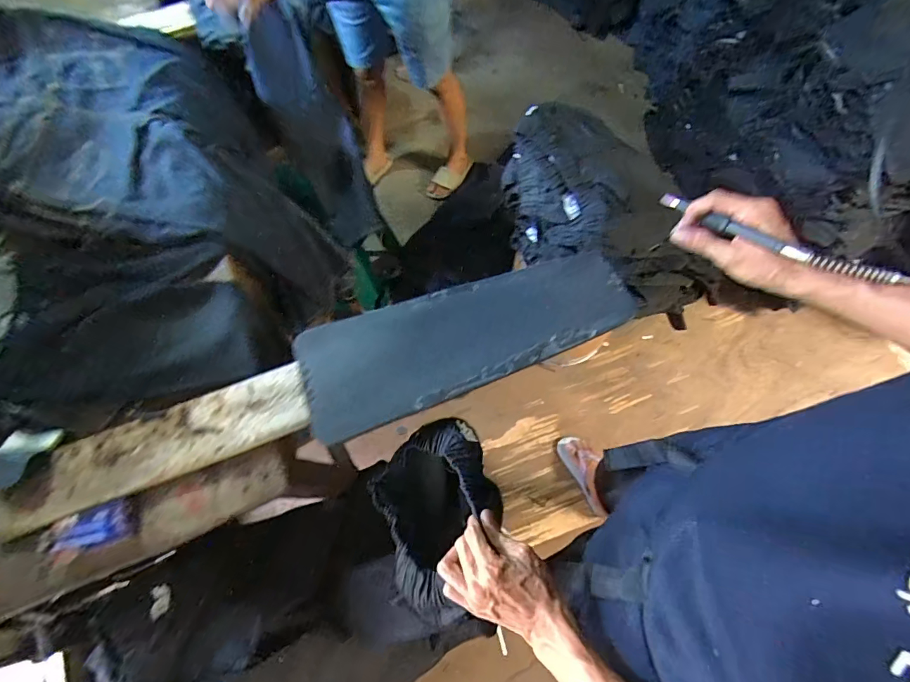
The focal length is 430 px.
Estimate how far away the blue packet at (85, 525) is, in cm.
55.6
